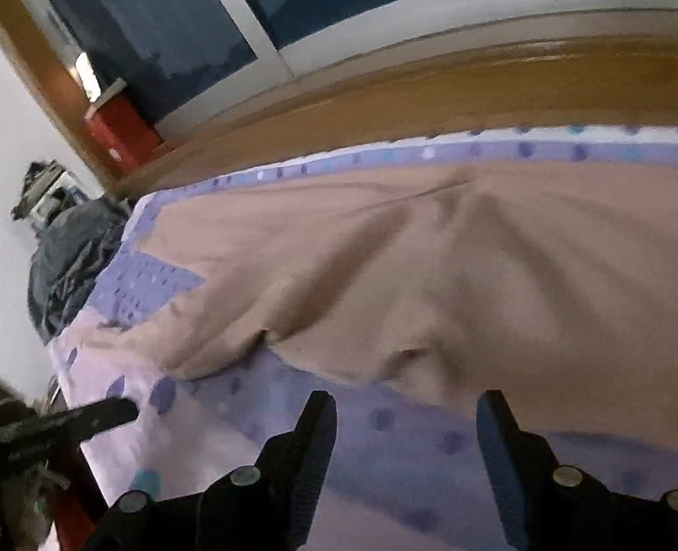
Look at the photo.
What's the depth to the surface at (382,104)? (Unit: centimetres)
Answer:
That's 35.0 cm.
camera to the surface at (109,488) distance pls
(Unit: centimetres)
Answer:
27.1 cm, roughly.
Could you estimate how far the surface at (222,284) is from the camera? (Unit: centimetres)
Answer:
Around 37.0 cm.
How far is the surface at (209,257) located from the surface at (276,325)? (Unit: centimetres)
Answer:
Around 18.4 cm.
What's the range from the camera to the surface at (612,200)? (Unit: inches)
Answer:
7.7 in, roughly.
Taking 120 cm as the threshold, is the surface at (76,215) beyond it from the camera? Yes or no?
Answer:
no
